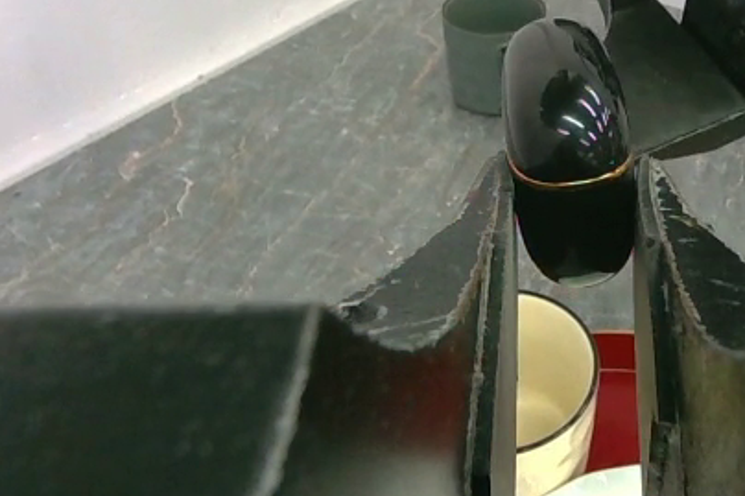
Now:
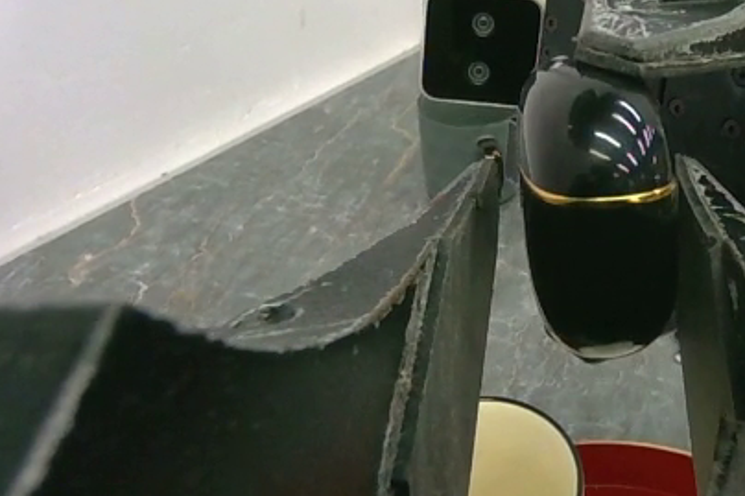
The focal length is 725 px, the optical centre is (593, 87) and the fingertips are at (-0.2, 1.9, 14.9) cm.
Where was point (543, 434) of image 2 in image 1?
[564, 324]
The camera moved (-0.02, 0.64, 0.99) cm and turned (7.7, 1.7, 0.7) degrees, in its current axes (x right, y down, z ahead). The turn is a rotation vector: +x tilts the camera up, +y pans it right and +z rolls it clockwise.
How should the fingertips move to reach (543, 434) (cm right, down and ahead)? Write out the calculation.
In image 1: (564, 324)
Lens distortion: small
Without the rotation = (564, 324) rotated by (-7.7, -1.7, -0.7) degrees = (544, 439)
Disparity in y = 439 - 434 = 5 px, too small to triangulate
Estimated depth ~ 32.8 cm
Right of the camera = (x - centre x) * depth / focal length = (543 - 593) * 32.8 / 725 = -2.3 cm
Down from the camera = (y - centre y) * depth / focal length = (434 - 87) * 32.8 / 725 = 15.7 cm
From the fingertips = (right, down, depth) - fingertips = (-2.3, 15.7, 32.8) - (-0.2, 1.9, 14.9) = (-2.1, 13.8, 17.9) cm
Between the fingers? no
